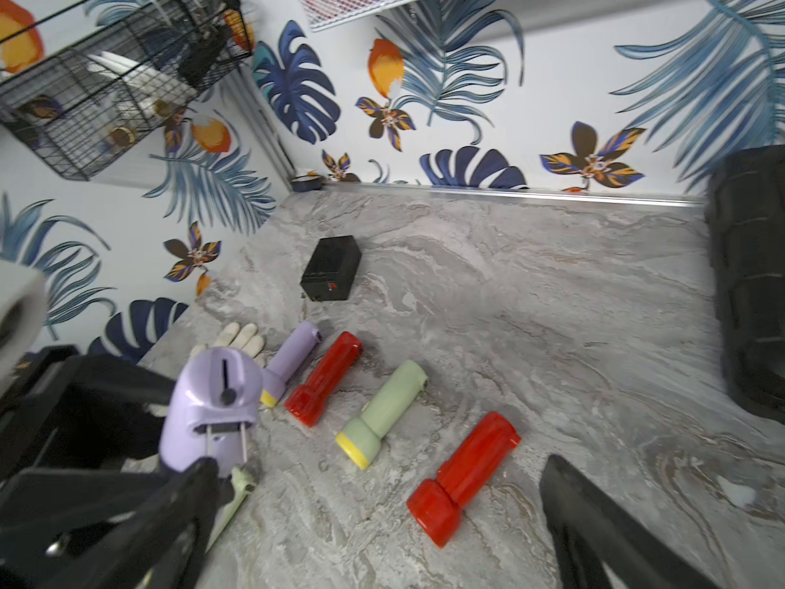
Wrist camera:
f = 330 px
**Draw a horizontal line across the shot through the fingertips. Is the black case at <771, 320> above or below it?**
above

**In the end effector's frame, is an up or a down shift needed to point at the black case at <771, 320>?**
down

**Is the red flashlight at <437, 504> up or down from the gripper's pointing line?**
down

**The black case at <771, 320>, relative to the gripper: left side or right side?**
right

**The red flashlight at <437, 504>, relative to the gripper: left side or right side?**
right

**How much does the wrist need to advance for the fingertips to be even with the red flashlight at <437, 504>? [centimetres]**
11.9 cm

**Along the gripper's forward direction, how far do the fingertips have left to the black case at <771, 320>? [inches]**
6.3 in

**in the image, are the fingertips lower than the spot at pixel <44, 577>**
no

